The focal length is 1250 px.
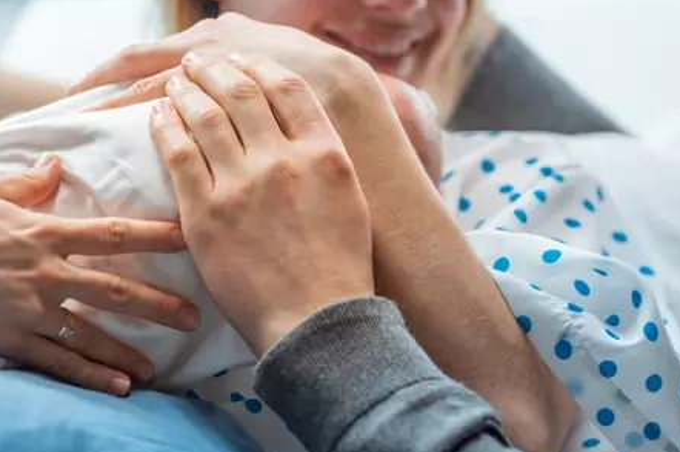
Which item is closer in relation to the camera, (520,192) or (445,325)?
(445,325)

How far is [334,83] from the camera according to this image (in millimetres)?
1023

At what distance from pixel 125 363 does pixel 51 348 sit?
5cm

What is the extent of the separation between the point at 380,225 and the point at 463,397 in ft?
0.76

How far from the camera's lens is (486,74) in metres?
1.80

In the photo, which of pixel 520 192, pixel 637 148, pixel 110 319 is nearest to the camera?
pixel 110 319

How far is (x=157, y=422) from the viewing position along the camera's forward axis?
2.75 feet

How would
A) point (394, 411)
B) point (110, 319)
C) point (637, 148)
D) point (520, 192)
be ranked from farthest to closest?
point (637, 148) > point (520, 192) > point (110, 319) > point (394, 411)

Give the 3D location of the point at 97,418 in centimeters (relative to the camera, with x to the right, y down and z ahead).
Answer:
(-15, 12, 80)

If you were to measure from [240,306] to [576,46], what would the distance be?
1.30 metres

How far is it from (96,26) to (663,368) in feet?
4.58

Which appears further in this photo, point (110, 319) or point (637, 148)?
point (637, 148)

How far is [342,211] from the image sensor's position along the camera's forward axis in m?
0.91

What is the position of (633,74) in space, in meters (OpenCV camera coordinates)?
(0.47, -0.24, 2.00)

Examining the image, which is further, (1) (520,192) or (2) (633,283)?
(1) (520,192)

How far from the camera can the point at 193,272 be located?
93 centimetres

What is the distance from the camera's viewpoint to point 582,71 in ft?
6.63

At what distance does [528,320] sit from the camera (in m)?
0.98

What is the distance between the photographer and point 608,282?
986 mm

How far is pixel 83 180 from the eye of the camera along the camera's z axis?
94 cm

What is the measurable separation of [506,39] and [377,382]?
3.68ft

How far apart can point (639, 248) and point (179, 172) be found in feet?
2.18

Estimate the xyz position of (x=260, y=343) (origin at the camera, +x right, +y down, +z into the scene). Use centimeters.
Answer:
(-5, 8, 85)
